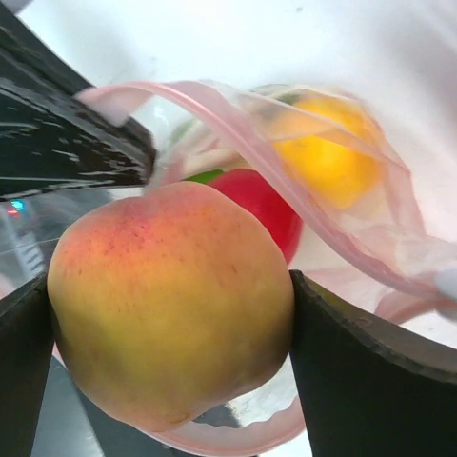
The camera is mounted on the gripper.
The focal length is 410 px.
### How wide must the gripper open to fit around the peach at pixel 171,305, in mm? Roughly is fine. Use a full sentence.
A grasp on the peach at pixel 171,305 requires a jaw opening of about 72 millimetres.

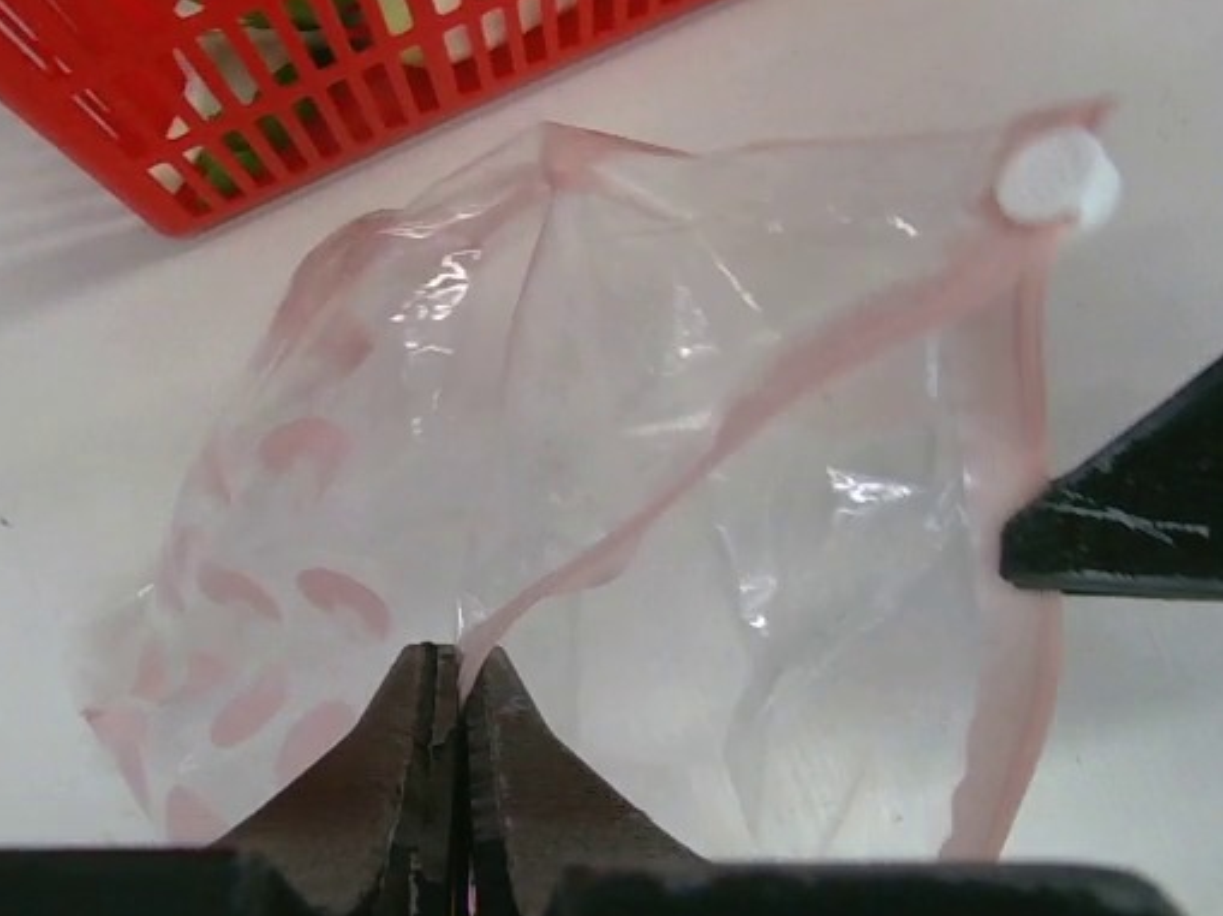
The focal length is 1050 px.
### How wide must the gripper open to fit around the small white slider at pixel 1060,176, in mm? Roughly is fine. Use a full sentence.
A grasp on the small white slider at pixel 1060,176 requires a jaw opening of about 43 millimetres.

